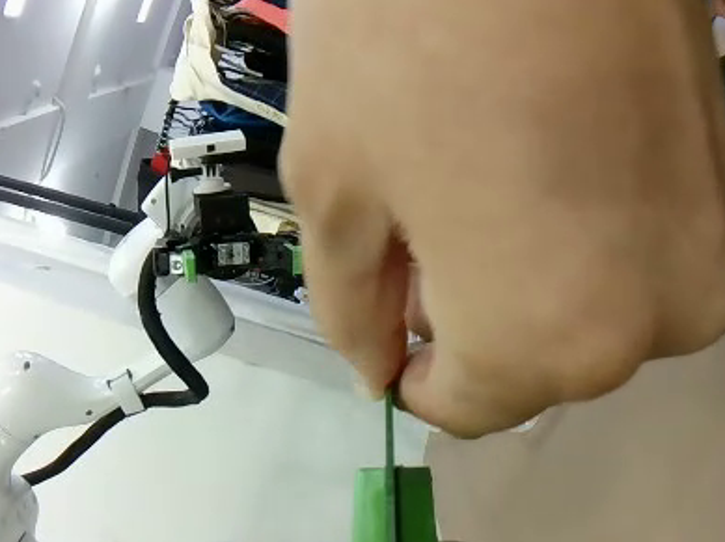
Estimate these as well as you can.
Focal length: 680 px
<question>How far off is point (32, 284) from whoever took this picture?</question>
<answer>It's about 173.4 centimetres away.</answer>
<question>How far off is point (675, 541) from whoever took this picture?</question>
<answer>It's about 37.2 centimetres away.</answer>
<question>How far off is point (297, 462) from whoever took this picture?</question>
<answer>It's about 189.3 centimetres away.</answer>
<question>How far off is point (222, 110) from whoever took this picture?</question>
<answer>It's about 177.3 centimetres away.</answer>
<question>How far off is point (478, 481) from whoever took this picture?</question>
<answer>It's about 68.1 centimetres away.</answer>
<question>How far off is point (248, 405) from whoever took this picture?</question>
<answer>It's about 184.0 centimetres away.</answer>
